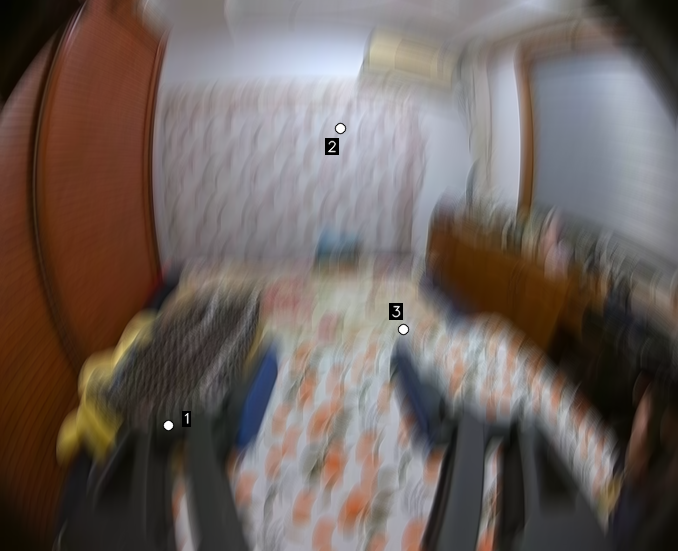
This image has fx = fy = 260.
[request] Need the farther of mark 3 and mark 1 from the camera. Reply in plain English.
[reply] Mark 3 is more distant.
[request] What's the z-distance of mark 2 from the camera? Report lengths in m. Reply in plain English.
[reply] Depth: 1.86 metres.
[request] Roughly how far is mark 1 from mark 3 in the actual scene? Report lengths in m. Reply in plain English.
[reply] About 1.02 metres, straight-line.
